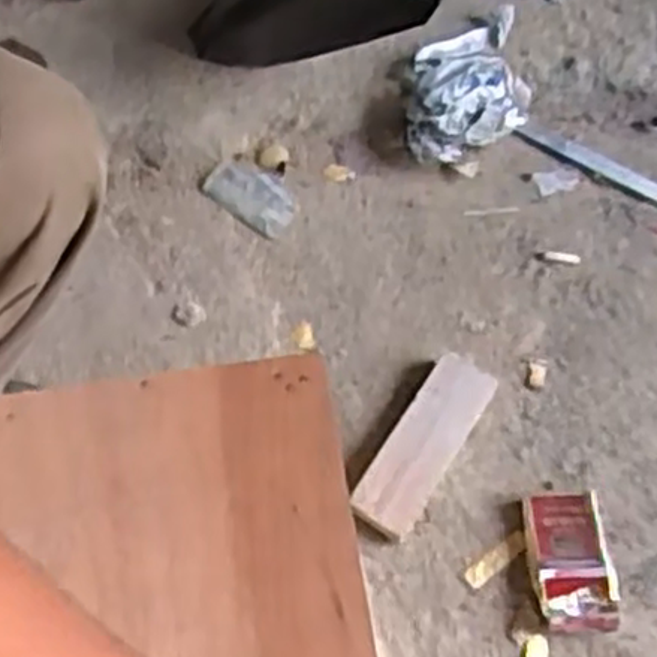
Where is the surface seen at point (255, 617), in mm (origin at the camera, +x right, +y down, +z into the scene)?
(-40, 149, 542)

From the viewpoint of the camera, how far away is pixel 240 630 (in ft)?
1.75

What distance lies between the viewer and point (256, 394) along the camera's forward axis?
596mm

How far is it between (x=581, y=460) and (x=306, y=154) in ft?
1.18

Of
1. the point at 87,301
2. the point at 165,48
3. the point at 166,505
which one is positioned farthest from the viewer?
the point at 165,48

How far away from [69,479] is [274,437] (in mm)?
117

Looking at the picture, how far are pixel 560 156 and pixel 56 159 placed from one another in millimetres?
659

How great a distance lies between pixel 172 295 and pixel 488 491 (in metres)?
0.30

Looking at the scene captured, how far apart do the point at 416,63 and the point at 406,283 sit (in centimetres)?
22.1

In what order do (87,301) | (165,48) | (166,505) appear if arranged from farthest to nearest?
(165,48) > (87,301) > (166,505)

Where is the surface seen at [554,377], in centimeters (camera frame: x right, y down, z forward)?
(18.4, 3.8, 86.1)

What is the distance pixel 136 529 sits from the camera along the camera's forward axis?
0.55 metres

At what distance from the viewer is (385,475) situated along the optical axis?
31.27 inches

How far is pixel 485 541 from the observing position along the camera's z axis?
2.619 ft

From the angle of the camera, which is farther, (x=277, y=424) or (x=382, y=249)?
(x=382, y=249)

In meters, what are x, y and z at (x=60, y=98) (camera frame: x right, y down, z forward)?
(-0.119, -0.102, 0.430)

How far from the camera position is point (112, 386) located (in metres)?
0.59

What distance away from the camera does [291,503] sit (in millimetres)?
567

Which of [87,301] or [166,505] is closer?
[166,505]

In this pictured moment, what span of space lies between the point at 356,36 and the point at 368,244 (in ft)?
0.61

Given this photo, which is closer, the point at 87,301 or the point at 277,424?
the point at 277,424

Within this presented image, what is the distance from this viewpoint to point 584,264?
0.91 metres

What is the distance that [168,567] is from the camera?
544 mm
